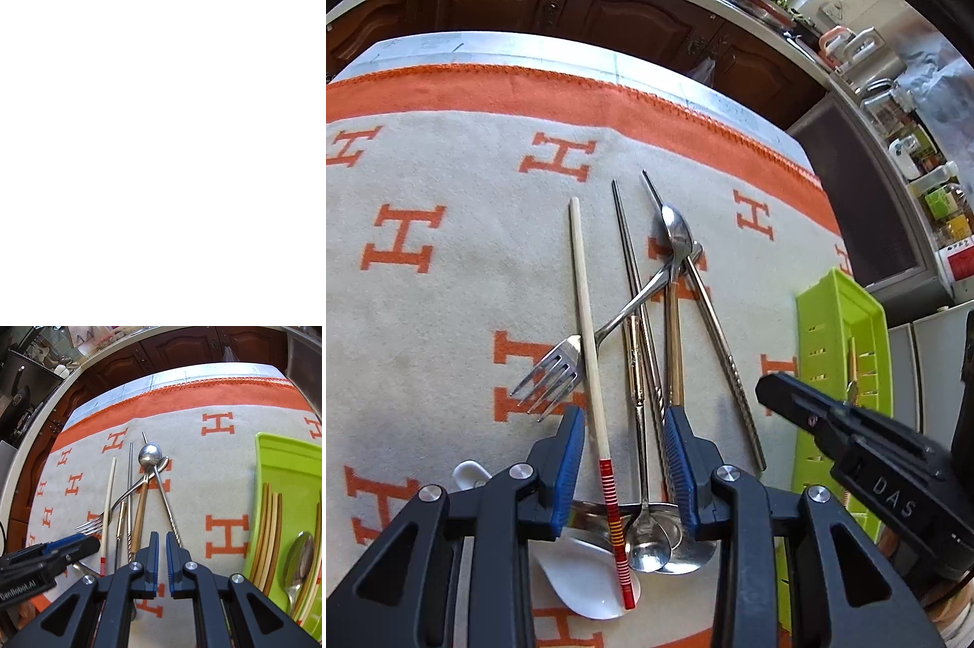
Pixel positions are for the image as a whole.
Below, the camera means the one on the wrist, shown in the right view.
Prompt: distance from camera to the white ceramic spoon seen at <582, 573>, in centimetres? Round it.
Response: 11 cm

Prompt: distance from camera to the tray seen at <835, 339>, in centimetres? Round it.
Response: 20 cm

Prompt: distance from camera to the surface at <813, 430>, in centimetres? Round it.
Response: 12 cm

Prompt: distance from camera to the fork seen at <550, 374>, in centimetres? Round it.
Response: 14 cm

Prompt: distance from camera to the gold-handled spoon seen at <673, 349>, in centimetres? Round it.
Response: 17 cm

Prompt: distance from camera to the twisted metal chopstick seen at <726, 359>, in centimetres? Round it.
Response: 19 cm

